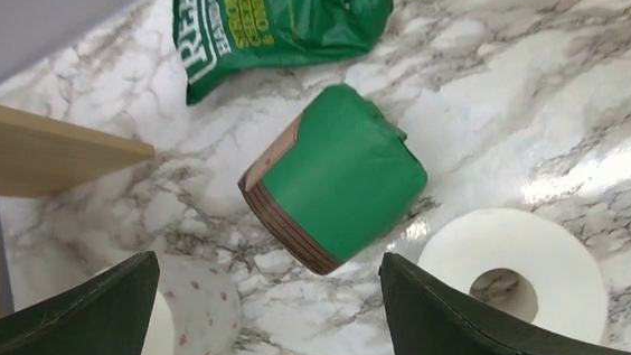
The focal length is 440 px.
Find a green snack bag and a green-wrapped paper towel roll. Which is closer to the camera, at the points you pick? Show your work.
Green snack bag: at (269, 1), depth ≈ 40.6 cm
Green-wrapped paper towel roll: at (339, 178), depth ≈ 29.5 cm
Comparison: 29.5 < 40.6
Closer: green-wrapped paper towel roll
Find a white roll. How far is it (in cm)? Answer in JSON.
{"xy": [563, 290], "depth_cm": 24.4}
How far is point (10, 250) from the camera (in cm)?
58.8
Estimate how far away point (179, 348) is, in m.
0.35
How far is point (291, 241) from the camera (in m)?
0.31
